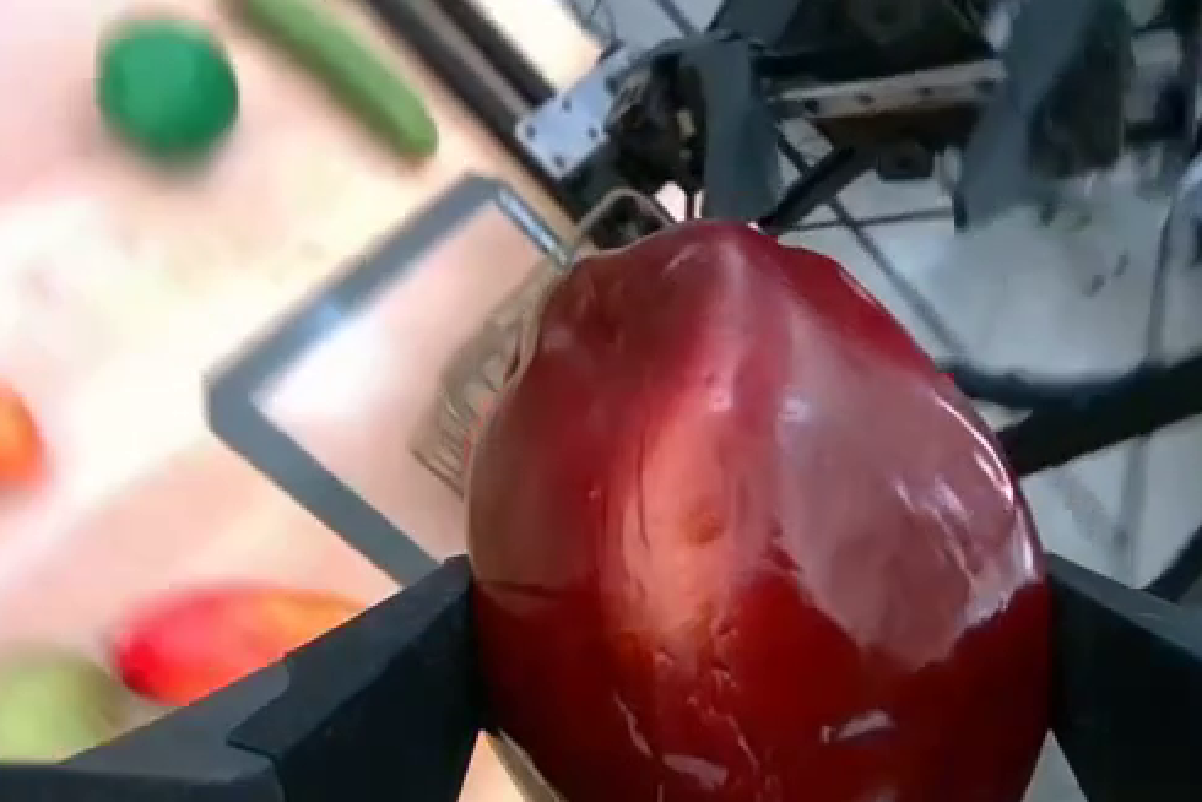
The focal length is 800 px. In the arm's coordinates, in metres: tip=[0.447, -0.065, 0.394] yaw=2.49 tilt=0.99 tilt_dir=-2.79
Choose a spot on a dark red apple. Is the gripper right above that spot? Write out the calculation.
Dark red apple: at (751, 553)
Going straight down, the gripper lands at: (759, 587)
Gap right in the picture ≈ -0.025 m
Gap up in the picture ≈ -0.005 m (as if seen from straight overhead; perspective puts the point's pixel above the landing spot)
Picture right, in the arm's axes = (cos(yaw), sin(yaw)) = (cos(2.49), sin(2.49)) = (-0.795, 0.606)
Picture up, in the arm's axes = (-sin(yaw), cos(yaw)) = (-0.606, -0.795)
Move = gap right · picture right + gap up · picture up = -0.025 · (-0.795, 0.606) + (-0.005) · (-0.606, -0.795) = (0.023, -0.011) m
New position = tip + move = (0.447, -0.065) + (0.023, -0.011) = (0.470, -0.076) m
Distance to move = √(0.023² + (-0.011)²) = 0.025 m
Lined up (within 0.02 m)? 0.025 ≥ 0.02, so no
